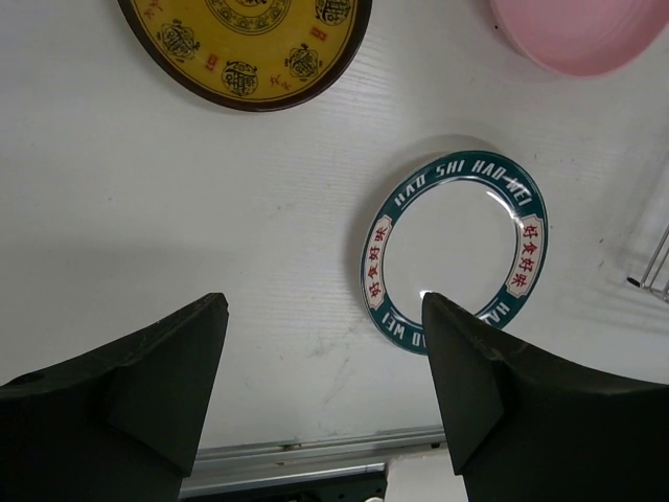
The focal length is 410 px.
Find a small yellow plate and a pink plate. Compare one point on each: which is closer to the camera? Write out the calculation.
Small yellow plate: at (247, 54), depth ~ 25.5 cm
Pink plate: at (575, 37), depth ~ 32.6 cm
Compare the depths: 25.5 < 32.6
Closer to the camera: small yellow plate
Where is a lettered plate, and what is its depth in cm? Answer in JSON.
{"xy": [458, 232], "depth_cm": 34.5}
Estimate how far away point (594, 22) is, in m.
0.327
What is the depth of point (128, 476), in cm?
8.1
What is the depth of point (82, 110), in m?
0.240
